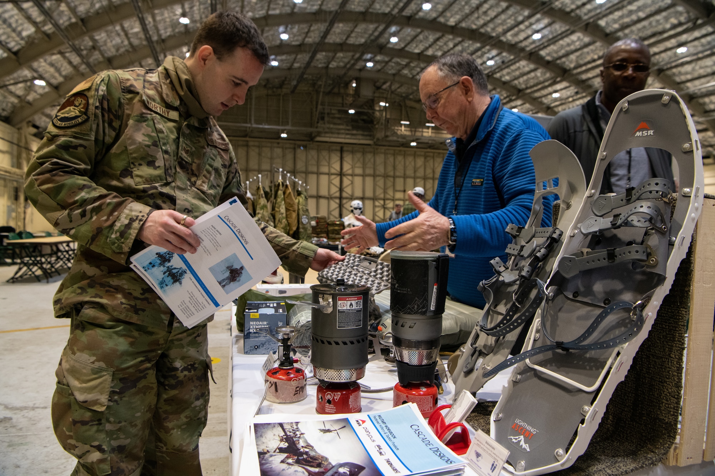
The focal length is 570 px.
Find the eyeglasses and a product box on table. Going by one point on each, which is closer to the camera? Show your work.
Eyeglasses: at (629, 65), depth: about 174.7 cm
Product box on table: at (262, 321), depth: about 155.1 cm
Comparison: 155.1 < 174.7
Closer to the camera: product box on table
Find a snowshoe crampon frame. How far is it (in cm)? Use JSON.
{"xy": [602, 272], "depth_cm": 98.8}
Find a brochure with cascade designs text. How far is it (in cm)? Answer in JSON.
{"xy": [209, 264], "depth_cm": 115.9}
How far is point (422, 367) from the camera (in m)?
1.061
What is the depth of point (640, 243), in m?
0.932
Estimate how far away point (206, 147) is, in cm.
131.6
